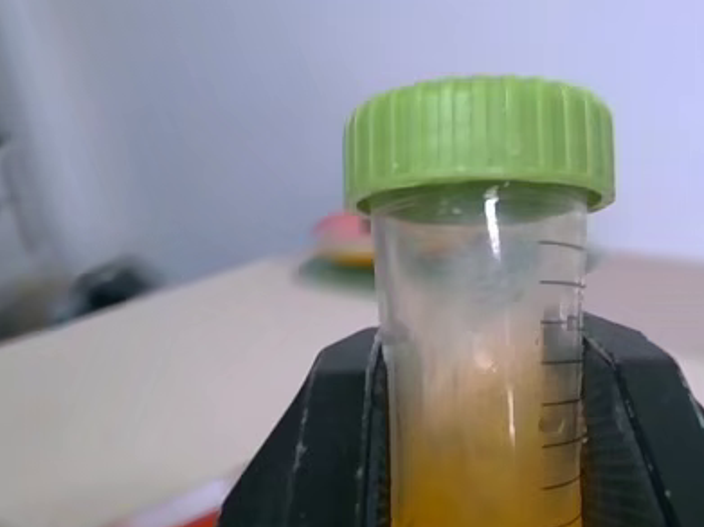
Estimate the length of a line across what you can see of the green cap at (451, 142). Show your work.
Real size ≈ 3.1 cm
Endpoints: (344, 145), (610, 140)
Size in the image = √((610 - 344)² + (145 - 140)²) = 266 px
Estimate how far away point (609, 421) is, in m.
0.077
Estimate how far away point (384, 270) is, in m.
0.086
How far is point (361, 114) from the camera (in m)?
0.081
